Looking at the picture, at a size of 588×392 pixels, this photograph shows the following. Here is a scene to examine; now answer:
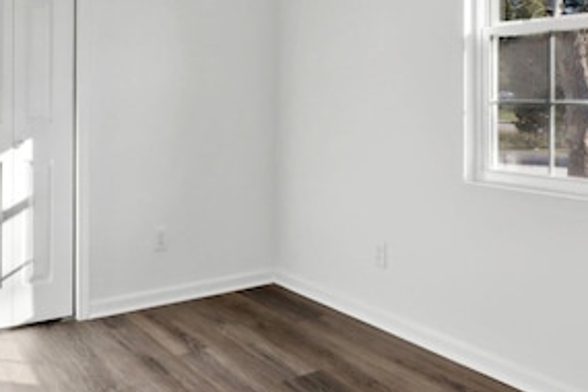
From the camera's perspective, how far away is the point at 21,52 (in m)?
3.00

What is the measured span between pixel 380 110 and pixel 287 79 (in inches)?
31.4

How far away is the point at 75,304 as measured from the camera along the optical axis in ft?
11.0

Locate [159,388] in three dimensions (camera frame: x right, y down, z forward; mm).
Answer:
(-560, 777, 2681)

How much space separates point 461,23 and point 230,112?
147 centimetres

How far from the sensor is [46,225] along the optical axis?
3.24 m

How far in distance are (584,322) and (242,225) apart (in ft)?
6.38

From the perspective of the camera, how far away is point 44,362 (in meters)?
2.86

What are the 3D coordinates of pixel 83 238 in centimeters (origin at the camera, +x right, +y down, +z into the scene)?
(-112, 22, 334)

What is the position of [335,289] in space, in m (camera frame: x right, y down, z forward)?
(0.21, 0.51, 3.76)

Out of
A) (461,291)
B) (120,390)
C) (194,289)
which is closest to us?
(120,390)

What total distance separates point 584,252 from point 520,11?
1.04 m

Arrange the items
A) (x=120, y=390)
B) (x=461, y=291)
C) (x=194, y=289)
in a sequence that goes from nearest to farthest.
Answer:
(x=120, y=390) → (x=461, y=291) → (x=194, y=289)

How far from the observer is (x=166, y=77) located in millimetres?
3553

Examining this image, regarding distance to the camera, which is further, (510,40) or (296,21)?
(296,21)

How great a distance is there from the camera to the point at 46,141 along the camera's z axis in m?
3.17

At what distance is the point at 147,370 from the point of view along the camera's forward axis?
284 cm

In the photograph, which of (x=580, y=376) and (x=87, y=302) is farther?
(x=87, y=302)

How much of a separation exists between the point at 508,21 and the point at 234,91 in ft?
5.26

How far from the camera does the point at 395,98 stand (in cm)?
330

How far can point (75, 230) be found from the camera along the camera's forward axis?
3330 millimetres

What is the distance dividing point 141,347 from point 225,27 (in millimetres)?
1882
